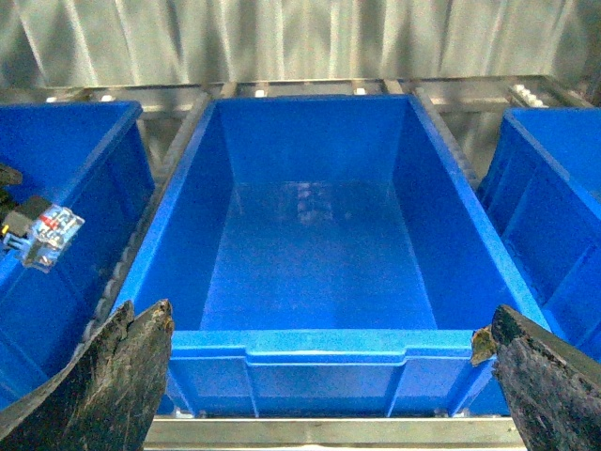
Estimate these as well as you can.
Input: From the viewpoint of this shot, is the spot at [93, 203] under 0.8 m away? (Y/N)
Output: Y.
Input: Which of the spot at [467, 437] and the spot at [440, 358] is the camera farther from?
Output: The spot at [467, 437].
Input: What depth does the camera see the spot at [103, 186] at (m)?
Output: 0.551 m.
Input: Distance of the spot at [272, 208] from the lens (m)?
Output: 0.718 m.
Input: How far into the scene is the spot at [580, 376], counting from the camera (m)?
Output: 0.071 m.
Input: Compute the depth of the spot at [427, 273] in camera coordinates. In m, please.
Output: 0.548 m.
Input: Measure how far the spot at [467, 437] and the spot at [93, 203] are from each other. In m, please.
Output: 0.541 m.
